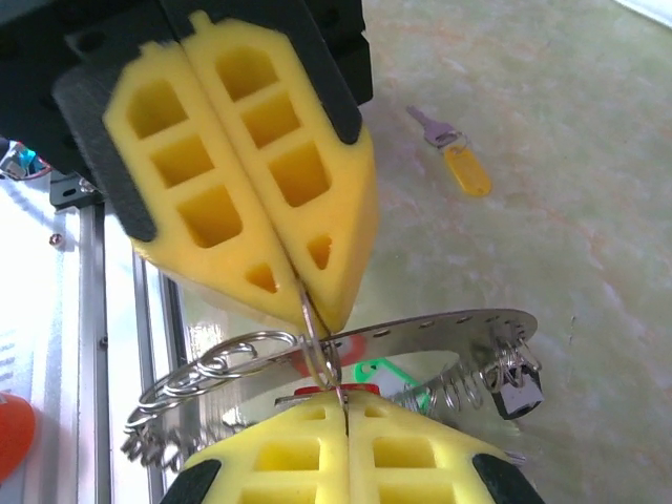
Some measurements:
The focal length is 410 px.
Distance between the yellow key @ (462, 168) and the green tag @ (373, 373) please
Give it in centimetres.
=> ~16.6 cm
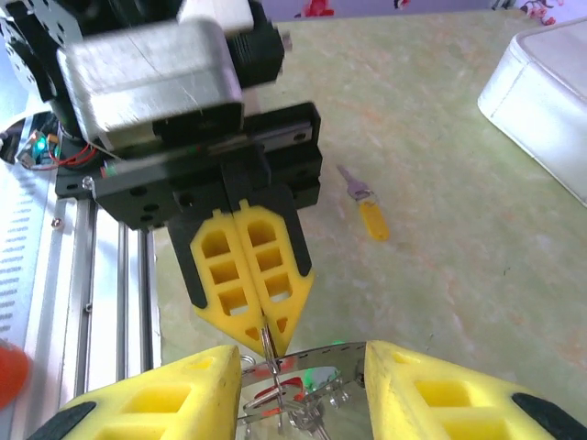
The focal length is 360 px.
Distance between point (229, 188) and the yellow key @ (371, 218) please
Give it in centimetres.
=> ~25.5 cm
